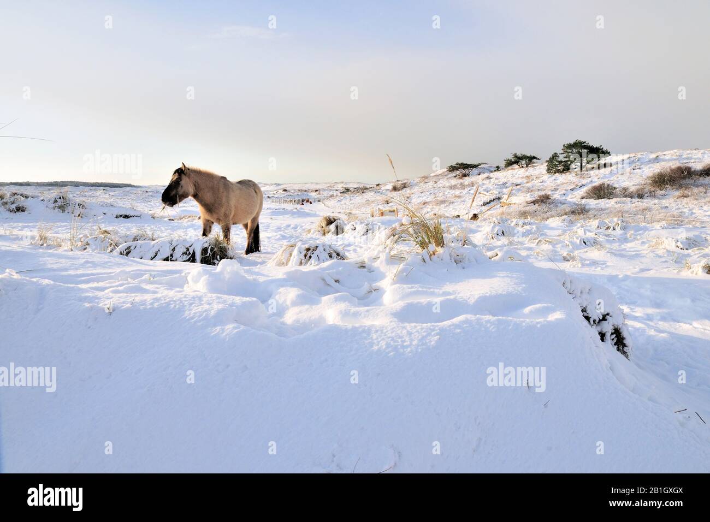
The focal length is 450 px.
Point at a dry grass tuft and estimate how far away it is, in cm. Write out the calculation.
Pixel: (419, 231)
Endpoints: (390, 198), (443, 247)
Size in the image = √((443 − 390)² + (247 − 198)²) = 72 px
Physical size ≈ 64.5 cm
Depth = focal length × physical size / size in the image = 450 × 64.5 / 72 = 403.1 cm
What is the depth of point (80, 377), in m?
2.366
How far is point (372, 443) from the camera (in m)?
2.199
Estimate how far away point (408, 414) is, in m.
2.278
